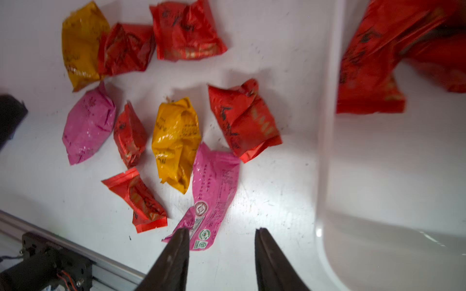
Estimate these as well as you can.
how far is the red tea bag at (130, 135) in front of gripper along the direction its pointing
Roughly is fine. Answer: 12 centimetres from the fingertips.
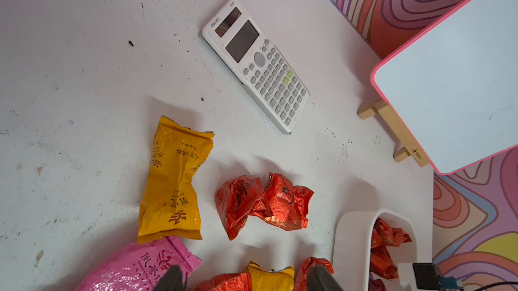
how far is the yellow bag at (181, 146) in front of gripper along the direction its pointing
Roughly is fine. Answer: 12 centimetres from the fingertips.
